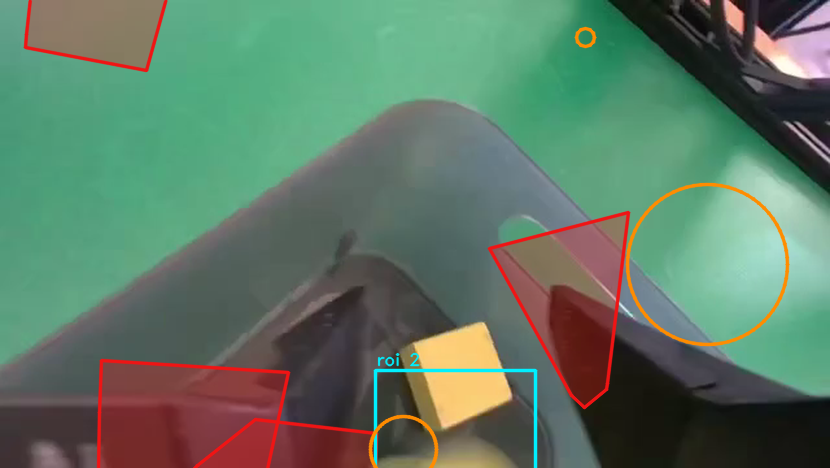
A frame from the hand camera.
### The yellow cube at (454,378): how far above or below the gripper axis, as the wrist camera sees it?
Down 3.4 centimetres

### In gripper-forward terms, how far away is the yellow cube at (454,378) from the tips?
About 1.7 centimetres

